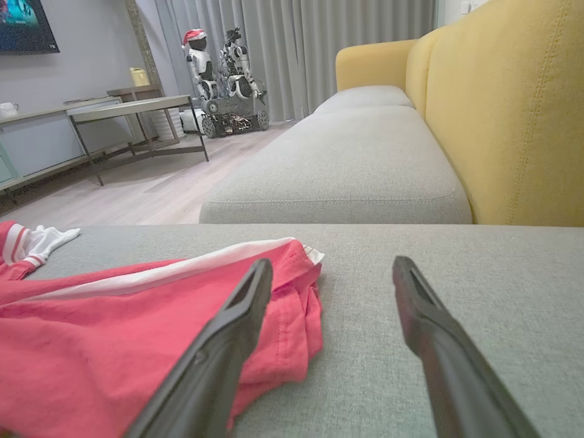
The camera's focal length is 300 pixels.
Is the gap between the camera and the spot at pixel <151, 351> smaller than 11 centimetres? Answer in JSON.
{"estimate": false}
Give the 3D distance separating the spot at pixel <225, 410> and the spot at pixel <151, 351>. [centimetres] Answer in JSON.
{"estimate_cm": 13.5}
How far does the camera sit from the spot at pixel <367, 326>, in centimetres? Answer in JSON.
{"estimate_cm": 21.0}
